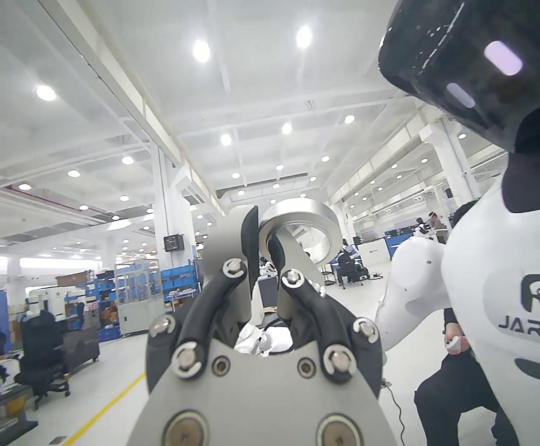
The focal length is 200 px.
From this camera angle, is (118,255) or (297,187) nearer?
(118,255)

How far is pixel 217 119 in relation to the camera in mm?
5473

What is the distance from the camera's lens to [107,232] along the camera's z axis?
717.1cm

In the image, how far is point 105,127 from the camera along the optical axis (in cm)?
478.2

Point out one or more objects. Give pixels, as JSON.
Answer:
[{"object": "ring", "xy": [330, 237]}]

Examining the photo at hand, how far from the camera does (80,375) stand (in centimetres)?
303.5

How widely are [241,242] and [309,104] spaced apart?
6541 mm

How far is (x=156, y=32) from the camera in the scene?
350.1 centimetres

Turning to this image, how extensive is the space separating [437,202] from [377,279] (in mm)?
4646

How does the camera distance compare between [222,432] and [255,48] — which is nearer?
[222,432]

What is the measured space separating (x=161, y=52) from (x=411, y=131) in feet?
25.65

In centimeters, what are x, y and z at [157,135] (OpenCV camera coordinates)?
(-260.5, -221.6, 486.7)

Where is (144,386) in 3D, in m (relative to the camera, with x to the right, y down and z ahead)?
(-1.518, 2.047, 2.433)

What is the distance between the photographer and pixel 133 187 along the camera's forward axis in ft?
22.26

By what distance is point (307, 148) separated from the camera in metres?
7.27

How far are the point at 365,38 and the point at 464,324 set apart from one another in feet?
19.89

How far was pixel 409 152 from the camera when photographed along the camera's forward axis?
7292 mm

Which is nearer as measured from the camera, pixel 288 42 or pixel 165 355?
pixel 165 355
